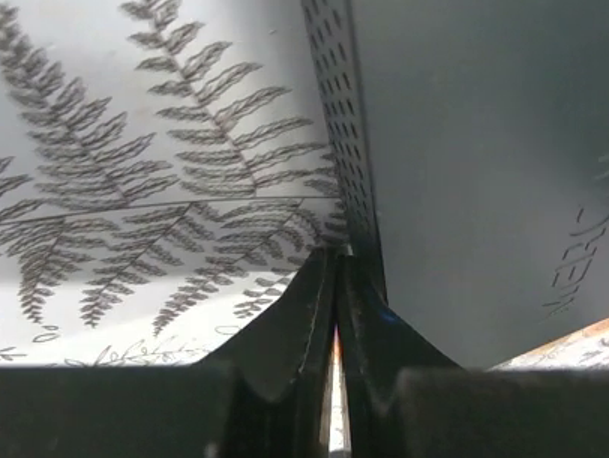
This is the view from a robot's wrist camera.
1. From where the camera is, is the surface at (411, 147) the more distant one compared to the surface at (408, 304)? Return a boolean.
false
2. From the camera, how far is the surface at (389, 268)?
From where the picture was taken, the surface at (389, 268) is about 11.0 centimeters away.
3. At what distance from the camera does the surface at (470, 248) appear?
Looking through the camera, the surface at (470, 248) is about 11.4 centimeters away.
4. Please compute the straight-line distance between the surface at (446, 215) and the surface at (101, 173).
The actual distance between the surface at (446, 215) and the surface at (101, 173) is close to 6.0 centimeters.
